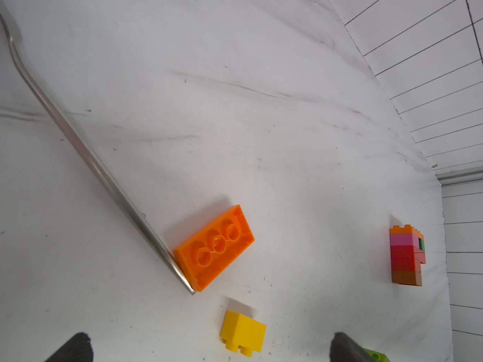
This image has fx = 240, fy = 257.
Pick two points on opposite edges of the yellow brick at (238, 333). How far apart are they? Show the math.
True span ≈ 3.4 cm
Opposite edges: (222, 328), (263, 341)
Span in pixels = √((263 - 222)² + (341 - 328)²) = 43 px
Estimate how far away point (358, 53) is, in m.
0.436
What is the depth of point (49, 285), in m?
0.120
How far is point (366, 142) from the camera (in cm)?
40.3
